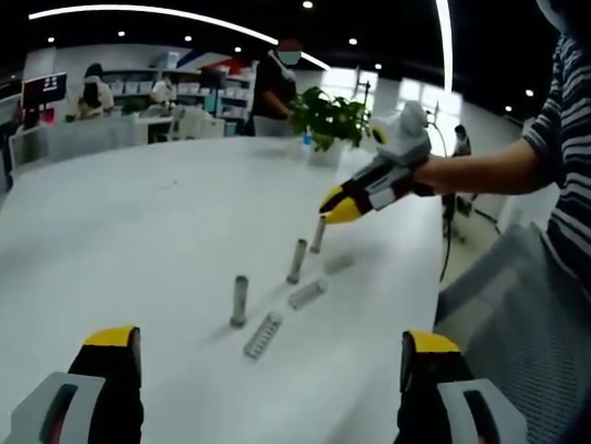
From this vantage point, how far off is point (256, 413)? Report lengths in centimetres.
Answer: about 13.1 centimetres
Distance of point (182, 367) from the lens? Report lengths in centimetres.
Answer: about 15.0 centimetres
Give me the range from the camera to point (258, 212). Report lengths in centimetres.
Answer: about 44.3 centimetres
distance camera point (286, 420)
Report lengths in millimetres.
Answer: about 130 millimetres
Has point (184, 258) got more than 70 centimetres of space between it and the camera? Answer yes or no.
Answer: no
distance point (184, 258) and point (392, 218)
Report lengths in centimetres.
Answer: about 48.3 centimetres
